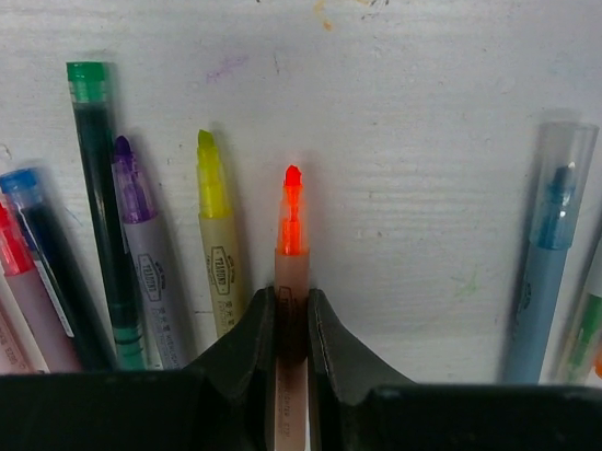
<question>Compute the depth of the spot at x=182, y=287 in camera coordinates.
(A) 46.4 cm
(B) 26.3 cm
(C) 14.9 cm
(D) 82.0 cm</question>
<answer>(C)</answer>
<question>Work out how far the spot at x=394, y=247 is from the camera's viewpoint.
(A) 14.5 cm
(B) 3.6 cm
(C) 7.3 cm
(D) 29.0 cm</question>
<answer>(A)</answer>
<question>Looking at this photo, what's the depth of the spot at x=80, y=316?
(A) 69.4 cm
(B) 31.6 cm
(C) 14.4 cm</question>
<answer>(C)</answer>
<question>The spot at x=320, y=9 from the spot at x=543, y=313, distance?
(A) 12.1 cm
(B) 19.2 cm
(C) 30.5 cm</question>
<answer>(A)</answer>
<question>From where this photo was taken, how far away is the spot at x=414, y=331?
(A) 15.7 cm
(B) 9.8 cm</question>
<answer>(A)</answer>
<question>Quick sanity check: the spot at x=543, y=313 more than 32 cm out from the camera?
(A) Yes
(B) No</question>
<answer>(B)</answer>
